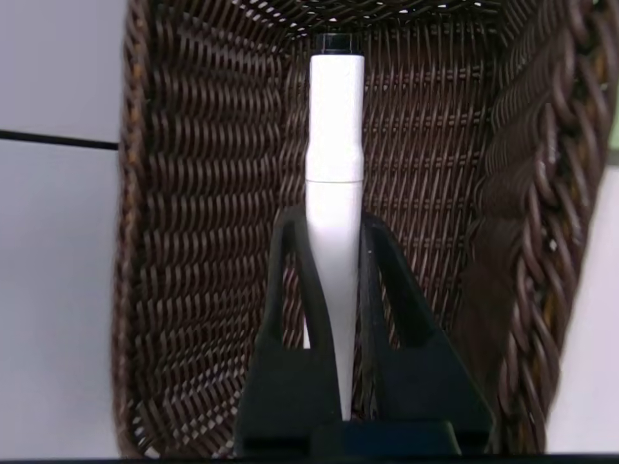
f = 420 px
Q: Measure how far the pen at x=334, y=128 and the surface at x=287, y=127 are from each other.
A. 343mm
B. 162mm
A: B
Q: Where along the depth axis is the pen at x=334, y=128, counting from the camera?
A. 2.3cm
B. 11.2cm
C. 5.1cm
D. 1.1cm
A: B
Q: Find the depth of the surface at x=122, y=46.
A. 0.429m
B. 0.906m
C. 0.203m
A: C
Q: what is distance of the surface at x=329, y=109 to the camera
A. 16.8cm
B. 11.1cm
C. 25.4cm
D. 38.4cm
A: B
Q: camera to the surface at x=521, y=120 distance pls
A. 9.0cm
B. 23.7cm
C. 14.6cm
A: C
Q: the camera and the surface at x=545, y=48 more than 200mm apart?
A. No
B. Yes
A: A
